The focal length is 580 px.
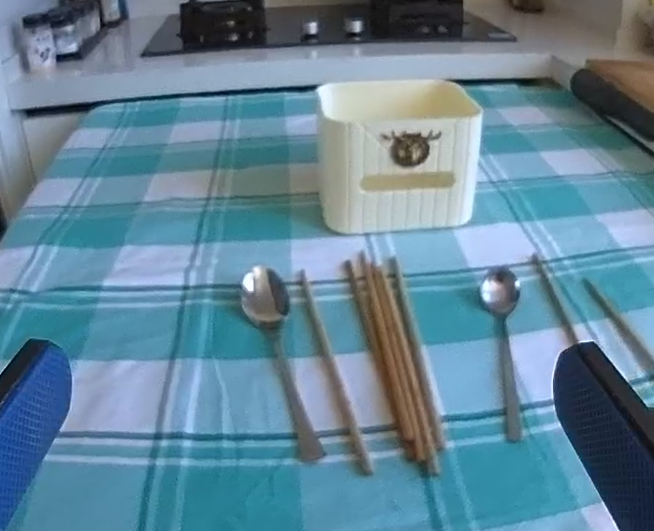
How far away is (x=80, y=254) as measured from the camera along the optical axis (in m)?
0.563

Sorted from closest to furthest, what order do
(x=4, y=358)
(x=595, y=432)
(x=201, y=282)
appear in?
(x=595, y=432) < (x=4, y=358) < (x=201, y=282)

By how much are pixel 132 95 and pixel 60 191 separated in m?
0.331

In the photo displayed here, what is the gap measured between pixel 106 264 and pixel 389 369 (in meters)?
0.305

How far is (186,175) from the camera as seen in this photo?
28.04 inches

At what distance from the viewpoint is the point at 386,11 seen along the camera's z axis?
1.148 metres

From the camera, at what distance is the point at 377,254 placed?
22.36 inches

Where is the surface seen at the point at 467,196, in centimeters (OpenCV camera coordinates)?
(14.6, -6.9, 58.8)

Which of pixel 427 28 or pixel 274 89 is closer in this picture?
pixel 274 89

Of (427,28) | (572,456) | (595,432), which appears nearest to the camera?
(595,432)

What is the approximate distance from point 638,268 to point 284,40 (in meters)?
0.796

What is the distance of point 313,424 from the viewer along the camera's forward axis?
0.396m

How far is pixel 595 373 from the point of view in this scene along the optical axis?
0.316 ft

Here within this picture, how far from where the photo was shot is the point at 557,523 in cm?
31.4

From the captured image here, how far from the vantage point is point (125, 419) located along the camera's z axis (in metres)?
0.392

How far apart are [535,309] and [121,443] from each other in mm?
356

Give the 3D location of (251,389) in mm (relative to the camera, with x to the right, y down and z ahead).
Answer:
(-56, 93, 423)

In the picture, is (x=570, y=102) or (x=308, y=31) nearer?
(x=570, y=102)

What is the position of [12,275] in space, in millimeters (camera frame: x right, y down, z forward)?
(-318, 19, 527)

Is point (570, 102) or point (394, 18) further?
point (394, 18)

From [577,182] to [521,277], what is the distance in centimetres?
23.0

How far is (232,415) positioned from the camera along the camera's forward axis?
1.313 ft

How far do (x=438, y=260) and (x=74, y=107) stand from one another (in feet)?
2.447
